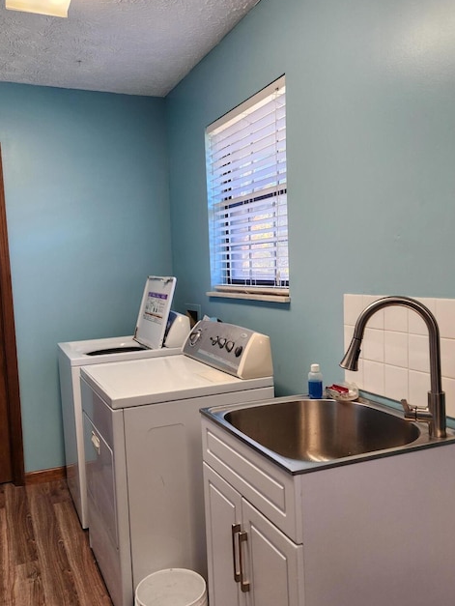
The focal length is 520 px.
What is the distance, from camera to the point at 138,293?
3.61 meters

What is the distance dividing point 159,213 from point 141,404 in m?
2.01

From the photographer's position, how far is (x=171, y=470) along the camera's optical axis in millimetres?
1959

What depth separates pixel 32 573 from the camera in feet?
7.67

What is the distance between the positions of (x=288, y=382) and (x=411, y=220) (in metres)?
0.96

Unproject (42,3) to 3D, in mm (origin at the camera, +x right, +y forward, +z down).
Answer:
(-722, 2078, -1164)

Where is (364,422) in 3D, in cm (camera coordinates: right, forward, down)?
(44, 168, 39)

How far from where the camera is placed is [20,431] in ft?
10.9

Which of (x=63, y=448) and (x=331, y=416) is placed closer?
(x=331, y=416)

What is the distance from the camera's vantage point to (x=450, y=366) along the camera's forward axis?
144cm

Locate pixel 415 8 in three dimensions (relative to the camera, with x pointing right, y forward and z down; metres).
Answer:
(0.53, 1.51, -0.83)

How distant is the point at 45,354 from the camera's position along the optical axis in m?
3.37

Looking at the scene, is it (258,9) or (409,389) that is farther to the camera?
(258,9)

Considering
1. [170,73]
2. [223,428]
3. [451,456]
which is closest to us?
[451,456]

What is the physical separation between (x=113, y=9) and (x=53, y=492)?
8.81ft

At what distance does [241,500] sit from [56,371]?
2215mm

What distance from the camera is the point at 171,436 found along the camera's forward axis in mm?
1955

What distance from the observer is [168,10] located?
2.36 m

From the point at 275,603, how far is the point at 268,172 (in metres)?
1.73

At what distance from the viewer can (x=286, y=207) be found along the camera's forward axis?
7.35 feet

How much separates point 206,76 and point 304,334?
163cm

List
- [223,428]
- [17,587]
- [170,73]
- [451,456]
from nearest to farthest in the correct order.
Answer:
[451,456] < [223,428] < [17,587] < [170,73]

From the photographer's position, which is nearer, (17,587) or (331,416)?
(331,416)
